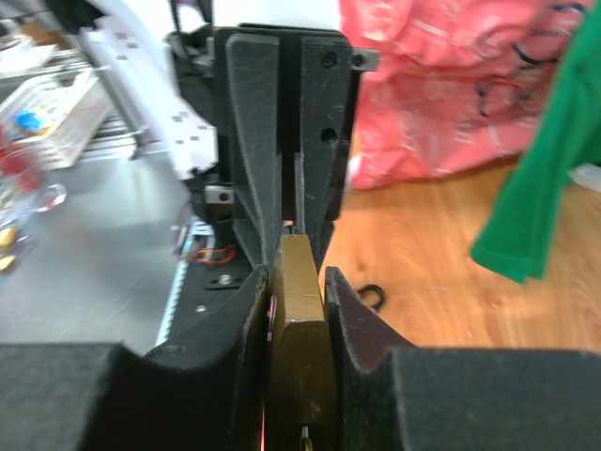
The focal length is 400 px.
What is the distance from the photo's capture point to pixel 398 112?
53.2 cm

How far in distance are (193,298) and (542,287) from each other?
1.481 feet

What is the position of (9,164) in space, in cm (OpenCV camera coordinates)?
(-52.2, -10.9, 74.6)

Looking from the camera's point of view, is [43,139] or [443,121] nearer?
[443,121]

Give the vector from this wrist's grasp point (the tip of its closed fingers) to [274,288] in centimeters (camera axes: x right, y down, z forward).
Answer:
(-0.8, 0.0, -3.1)

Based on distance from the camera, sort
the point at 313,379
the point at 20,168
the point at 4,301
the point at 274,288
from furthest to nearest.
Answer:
the point at 20,168 > the point at 4,301 > the point at 274,288 > the point at 313,379

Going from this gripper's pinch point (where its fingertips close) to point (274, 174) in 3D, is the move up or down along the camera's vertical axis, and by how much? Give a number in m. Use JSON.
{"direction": "up", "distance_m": 0.041}

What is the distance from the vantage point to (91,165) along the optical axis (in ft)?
2.794

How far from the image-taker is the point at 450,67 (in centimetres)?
47.2

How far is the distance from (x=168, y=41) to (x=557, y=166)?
1.015 ft

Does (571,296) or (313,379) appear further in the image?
(571,296)

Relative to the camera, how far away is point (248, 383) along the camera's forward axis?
0.095 meters

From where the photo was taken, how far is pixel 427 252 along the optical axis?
54.6cm

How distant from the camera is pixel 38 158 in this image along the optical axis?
78.8 cm

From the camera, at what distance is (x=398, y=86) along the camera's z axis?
0.511 meters

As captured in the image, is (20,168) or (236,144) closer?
(236,144)

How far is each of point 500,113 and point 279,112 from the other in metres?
0.501

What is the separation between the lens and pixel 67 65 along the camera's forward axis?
43.83 inches

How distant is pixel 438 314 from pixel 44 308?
557mm

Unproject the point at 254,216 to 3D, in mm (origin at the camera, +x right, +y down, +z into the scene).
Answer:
(-22, -4, 193)

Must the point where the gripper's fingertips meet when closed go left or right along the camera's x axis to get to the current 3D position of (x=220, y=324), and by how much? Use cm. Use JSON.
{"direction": "left", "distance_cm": 1.9}

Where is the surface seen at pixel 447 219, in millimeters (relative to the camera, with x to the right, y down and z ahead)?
(213, -9, 576)

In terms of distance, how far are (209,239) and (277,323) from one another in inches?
21.95

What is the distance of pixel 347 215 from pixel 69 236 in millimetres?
479

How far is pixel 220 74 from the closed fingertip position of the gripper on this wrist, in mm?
101

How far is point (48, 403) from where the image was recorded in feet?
0.108

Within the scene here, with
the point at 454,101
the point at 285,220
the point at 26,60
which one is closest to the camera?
the point at 285,220
